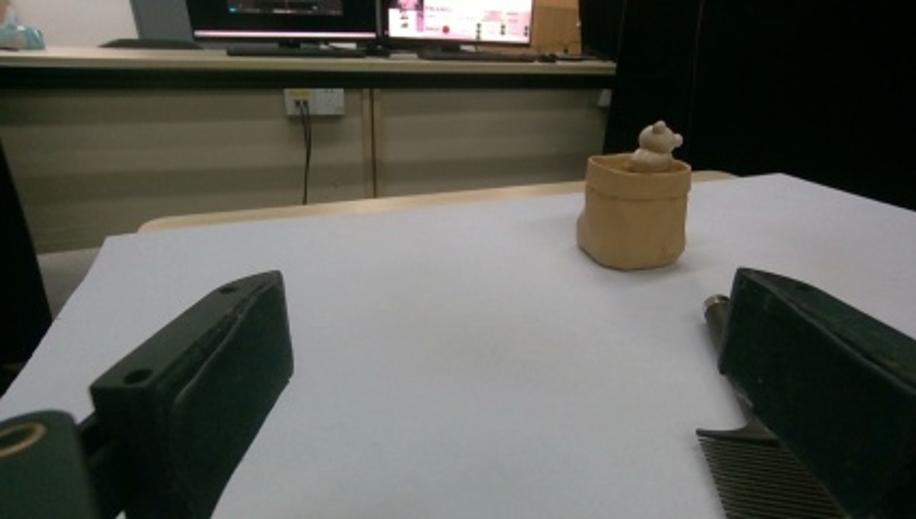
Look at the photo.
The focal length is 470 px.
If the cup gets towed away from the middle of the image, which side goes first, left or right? right
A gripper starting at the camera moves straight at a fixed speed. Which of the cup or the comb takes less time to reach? the comb
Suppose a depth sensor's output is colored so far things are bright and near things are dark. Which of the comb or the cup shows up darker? the comb
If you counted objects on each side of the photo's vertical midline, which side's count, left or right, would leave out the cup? left
